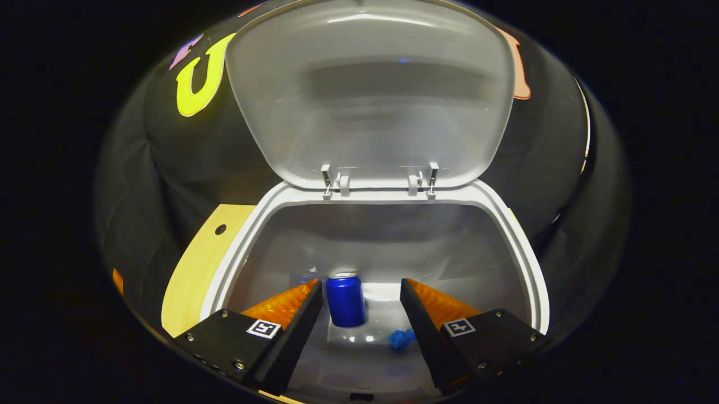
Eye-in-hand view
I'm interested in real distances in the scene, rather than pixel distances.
Now find how far the spot at (279,130) is from the spot at (406,197). No need to be exact.
They're about 12 centimetres apart.
Check: the spot at (279,130) nearer than 6 centimetres to camera? Answer yes or no.
No.
How big is the depth gap between the spot at (231,157) and the spot at (452,176)? No need to be exact.
Roughly 26 centimetres farther from the camera.
is the spot at (285,162) further away than 8 centimetres from cam
Answer yes or no.
Yes.
What distance is the spot at (376,172) from the camera at? No need to be exact.
15 centimetres, roughly.
What is the depth value of the spot at (458,180)? No need to be exact.
It's about 14 centimetres away.
i need the depth for the spot at (406,197)
No need to be exact.
Maybe 15 centimetres.
Q: distance between the spot at (452,176) and the spot at (376,172)? No need to be exact.
Approximately 7 centimetres.
